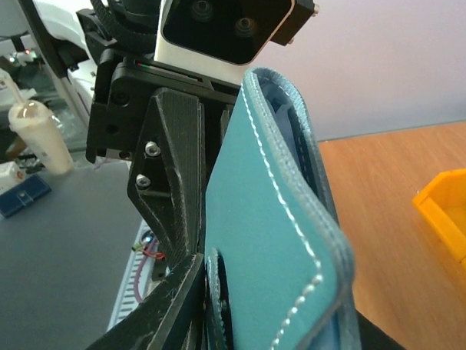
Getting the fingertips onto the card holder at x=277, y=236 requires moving 6mm to the right, 34mm up and 24mm back.
